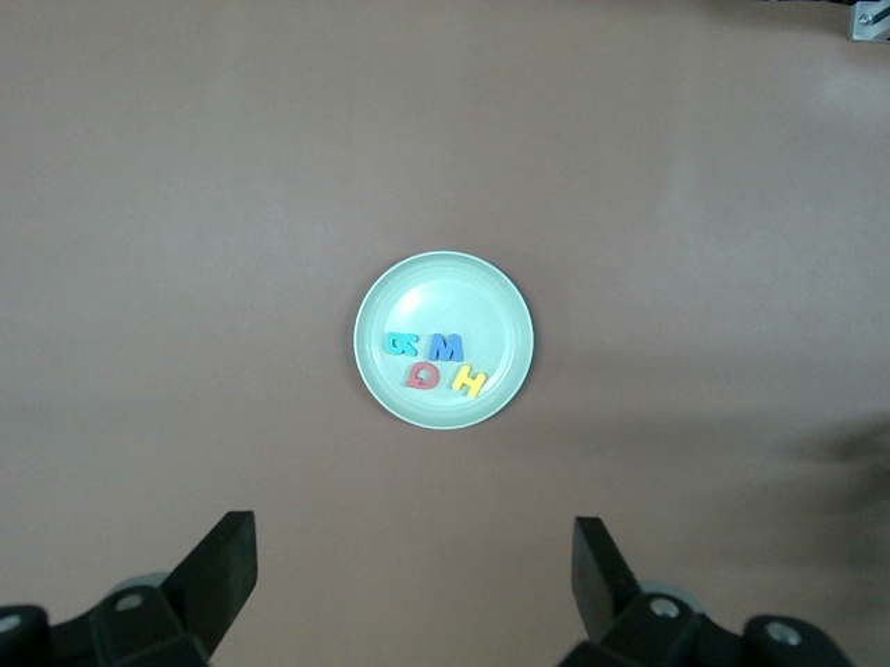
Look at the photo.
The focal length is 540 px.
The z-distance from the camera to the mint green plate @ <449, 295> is 61.7 centimeters.
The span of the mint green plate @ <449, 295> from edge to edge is 19.9 centimeters.
